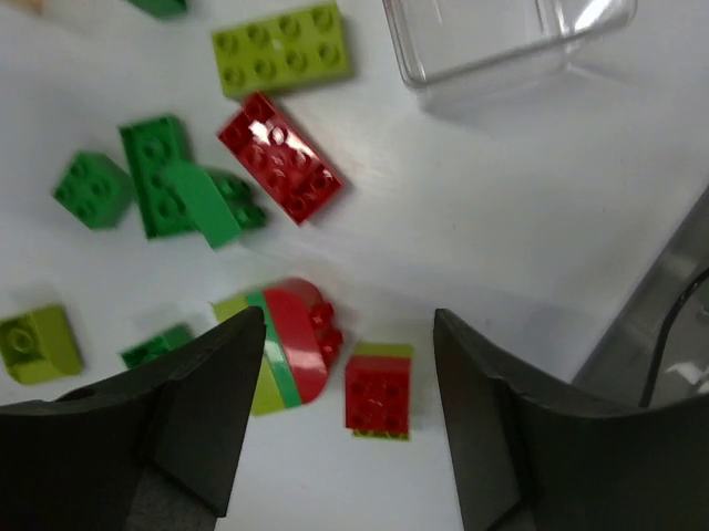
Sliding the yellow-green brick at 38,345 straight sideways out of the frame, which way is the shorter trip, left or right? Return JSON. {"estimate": "left"}
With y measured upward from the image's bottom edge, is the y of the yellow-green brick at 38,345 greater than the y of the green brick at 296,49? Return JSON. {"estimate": "no"}
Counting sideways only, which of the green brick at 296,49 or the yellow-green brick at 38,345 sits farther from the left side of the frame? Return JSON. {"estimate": "the green brick"}
